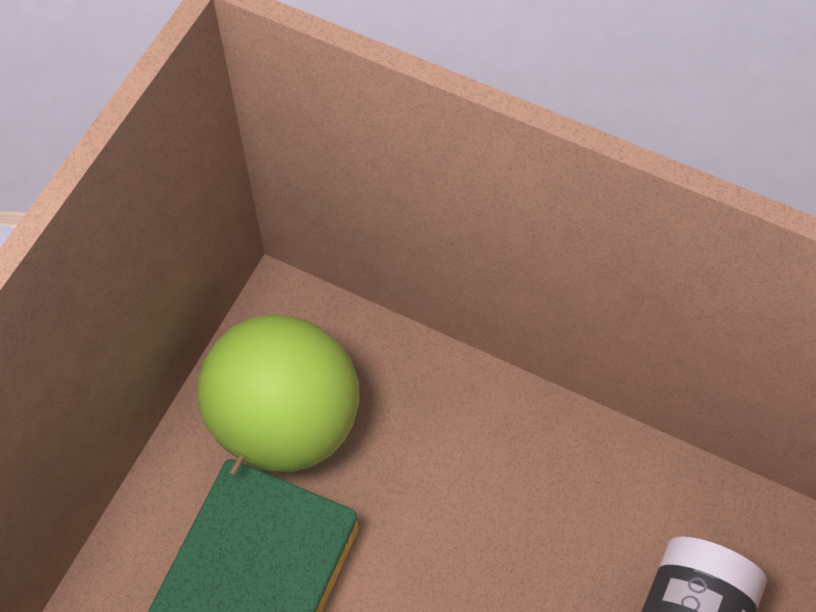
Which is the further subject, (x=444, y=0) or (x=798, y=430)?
(x=444, y=0)

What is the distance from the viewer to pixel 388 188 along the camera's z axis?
54.4 centimetres

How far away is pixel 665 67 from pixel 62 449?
70.5cm

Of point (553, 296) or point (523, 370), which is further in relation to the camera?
point (523, 370)

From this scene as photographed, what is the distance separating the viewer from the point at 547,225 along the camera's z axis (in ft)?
1.667

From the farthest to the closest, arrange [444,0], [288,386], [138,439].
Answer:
1. [444,0]
2. [138,439]
3. [288,386]

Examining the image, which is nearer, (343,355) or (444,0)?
(343,355)

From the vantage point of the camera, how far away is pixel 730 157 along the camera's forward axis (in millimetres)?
1168

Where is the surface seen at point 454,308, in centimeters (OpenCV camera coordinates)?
(2.4, 0.1, 61.9)

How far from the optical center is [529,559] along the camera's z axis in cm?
59.8

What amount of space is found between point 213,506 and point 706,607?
9.39 inches

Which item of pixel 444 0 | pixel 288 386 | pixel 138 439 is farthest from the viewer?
pixel 444 0

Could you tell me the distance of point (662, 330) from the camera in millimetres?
538

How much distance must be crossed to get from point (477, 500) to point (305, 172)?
190 millimetres

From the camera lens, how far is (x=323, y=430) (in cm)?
56.5

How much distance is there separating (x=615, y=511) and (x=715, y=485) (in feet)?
0.182

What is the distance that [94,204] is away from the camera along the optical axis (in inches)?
18.02

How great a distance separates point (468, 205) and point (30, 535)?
24.7cm

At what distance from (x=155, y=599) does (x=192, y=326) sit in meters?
0.139

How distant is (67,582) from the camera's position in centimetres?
59.0

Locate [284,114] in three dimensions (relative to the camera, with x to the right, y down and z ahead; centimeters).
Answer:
(-5.5, -8.6, 53.1)

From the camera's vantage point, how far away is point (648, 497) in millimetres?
613

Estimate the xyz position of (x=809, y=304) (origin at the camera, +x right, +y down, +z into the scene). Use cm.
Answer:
(15.9, -0.1, 46.7)
